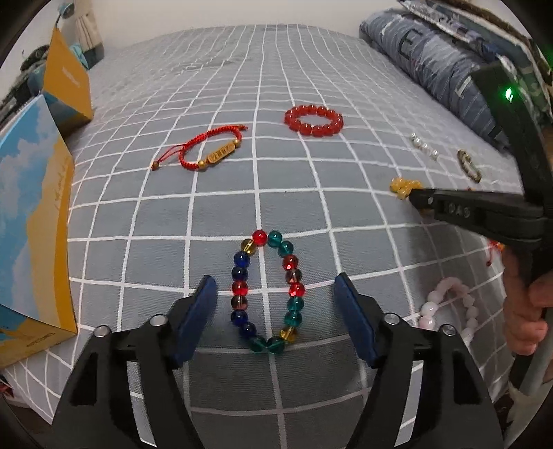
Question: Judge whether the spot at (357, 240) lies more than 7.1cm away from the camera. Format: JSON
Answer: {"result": true}

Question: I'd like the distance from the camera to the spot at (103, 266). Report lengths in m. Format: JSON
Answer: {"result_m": 0.121}

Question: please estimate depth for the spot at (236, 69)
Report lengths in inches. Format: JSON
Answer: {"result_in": 15.0}

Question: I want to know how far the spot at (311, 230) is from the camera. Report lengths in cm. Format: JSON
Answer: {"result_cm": 14.9}

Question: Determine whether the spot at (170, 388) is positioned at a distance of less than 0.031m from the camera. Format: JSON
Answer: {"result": false}

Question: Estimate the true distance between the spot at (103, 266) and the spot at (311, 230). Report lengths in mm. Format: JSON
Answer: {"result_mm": 161}

